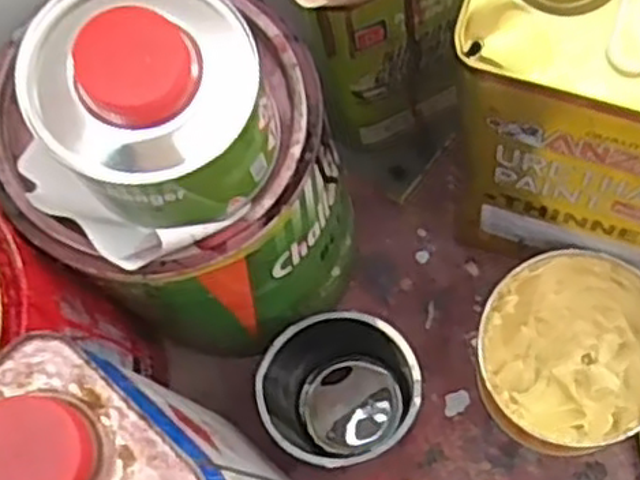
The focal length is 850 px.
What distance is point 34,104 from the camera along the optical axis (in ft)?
1.324

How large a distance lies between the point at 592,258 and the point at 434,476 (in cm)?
18.1

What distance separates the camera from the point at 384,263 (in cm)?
61.7

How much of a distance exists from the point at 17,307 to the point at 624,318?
353 mm

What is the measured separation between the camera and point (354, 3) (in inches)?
18.75

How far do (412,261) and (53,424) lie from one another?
1.081 ft

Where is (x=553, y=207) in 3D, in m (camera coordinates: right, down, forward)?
(0.135, -0.020, 0.485)

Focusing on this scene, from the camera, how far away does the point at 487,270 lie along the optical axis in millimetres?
600

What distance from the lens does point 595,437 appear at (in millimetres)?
508

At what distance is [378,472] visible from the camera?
565 millimetres

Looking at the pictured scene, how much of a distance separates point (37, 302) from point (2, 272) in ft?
0.064

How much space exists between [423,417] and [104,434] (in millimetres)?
274

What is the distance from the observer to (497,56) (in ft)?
1.234

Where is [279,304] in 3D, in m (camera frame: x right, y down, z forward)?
(-0.023, 0.040, 0.528)

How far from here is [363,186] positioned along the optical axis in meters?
0.645

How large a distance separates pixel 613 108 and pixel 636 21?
0.044m

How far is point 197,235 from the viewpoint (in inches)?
16.39

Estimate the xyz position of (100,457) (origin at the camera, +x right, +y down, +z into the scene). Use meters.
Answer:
(-0.084, 0.086, 0.347)
